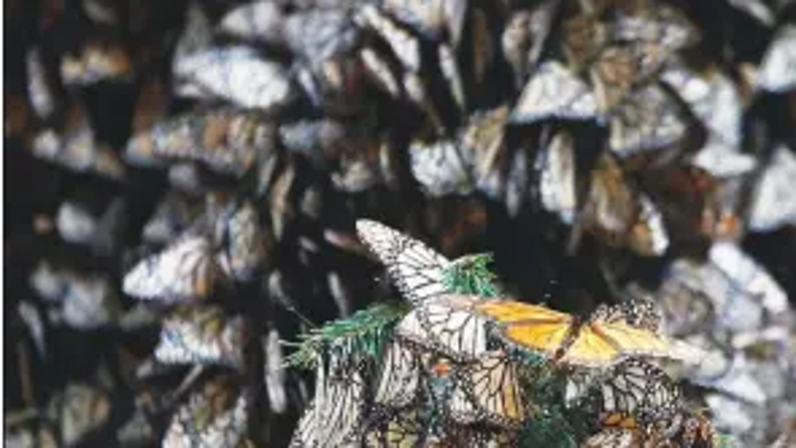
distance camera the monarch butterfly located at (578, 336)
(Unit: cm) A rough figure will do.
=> 141 cm
